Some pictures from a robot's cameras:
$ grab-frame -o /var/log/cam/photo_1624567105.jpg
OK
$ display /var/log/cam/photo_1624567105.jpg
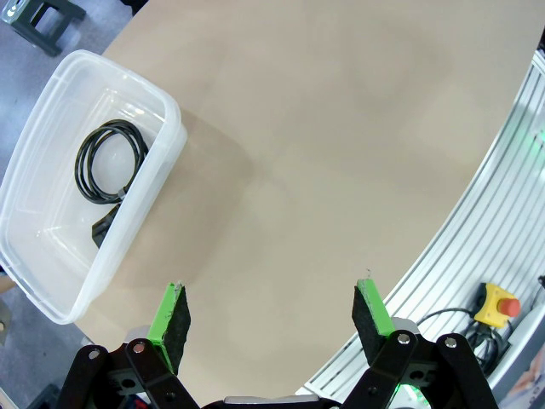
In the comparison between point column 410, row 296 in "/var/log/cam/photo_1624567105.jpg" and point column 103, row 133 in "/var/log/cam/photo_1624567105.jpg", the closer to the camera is point column 103, row 133 in "/var/log/cam/photo_1624567105.jpg".
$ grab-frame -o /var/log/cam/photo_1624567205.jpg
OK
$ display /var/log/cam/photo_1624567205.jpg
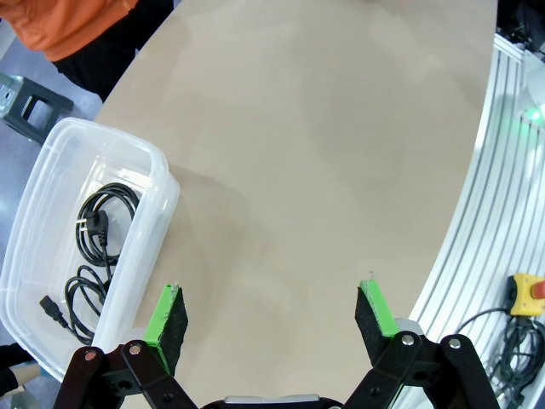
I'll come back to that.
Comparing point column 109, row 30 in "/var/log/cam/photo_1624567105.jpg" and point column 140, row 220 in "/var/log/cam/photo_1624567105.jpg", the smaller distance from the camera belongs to point column 140, row 220 in "/var/log/cam/photo_1624567105.jpg".
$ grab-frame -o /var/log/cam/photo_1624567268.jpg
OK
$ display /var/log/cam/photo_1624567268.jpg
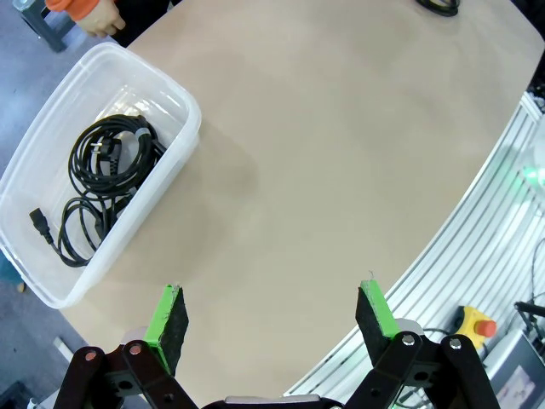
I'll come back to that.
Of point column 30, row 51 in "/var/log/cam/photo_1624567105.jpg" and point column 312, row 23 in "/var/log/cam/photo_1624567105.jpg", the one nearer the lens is point column 312, row 23 in "/var/log/cam/photo_1624567105.jpg".
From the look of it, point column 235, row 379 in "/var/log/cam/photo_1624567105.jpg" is 16.9 in from the camera.
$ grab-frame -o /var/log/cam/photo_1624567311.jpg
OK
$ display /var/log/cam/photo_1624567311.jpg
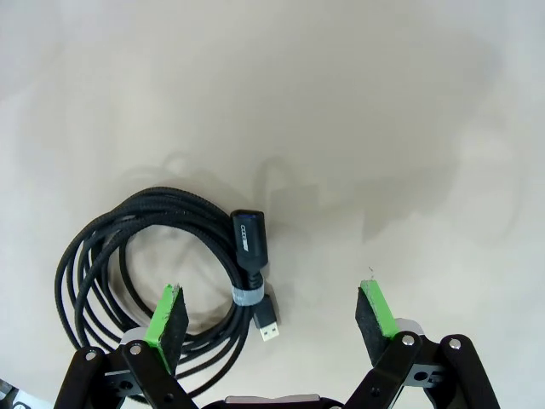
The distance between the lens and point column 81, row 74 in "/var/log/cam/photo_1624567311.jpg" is 6.0 in.
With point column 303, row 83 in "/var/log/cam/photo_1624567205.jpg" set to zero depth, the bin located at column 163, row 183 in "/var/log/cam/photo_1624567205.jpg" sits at -4.2 in.
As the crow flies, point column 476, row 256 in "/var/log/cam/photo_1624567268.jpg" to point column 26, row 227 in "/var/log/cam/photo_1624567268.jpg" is 35.5 in.
